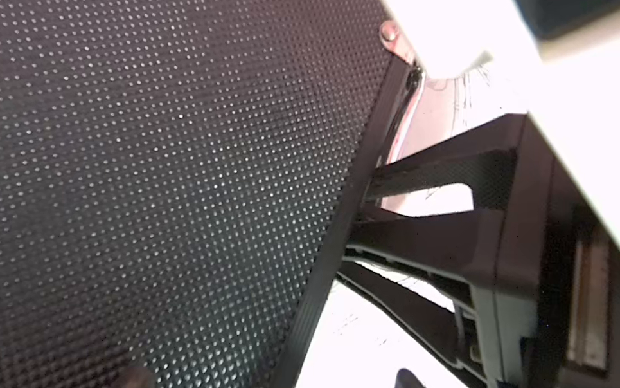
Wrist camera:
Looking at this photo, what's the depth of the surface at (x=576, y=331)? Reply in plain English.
Close to 10.7 cm.
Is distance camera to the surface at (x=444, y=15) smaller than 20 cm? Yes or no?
Yes.
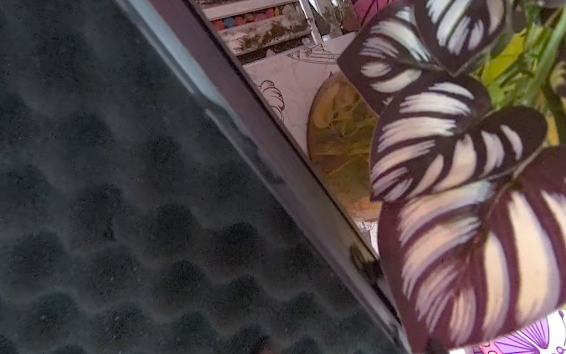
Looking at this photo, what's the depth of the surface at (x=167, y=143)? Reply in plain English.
Close to 11.1 cm.
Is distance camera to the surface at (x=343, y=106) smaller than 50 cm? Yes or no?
Yes.
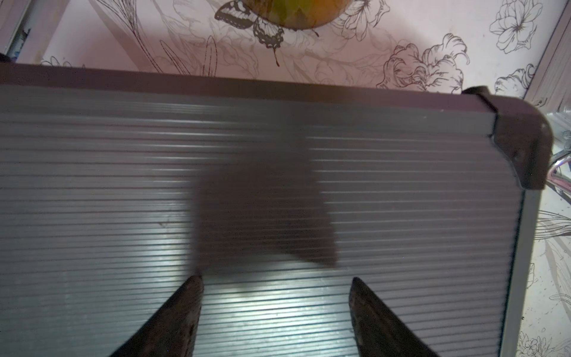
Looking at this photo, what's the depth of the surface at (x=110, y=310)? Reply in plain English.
Close to 9.9 cm.
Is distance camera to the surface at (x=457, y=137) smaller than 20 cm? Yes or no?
Yes.
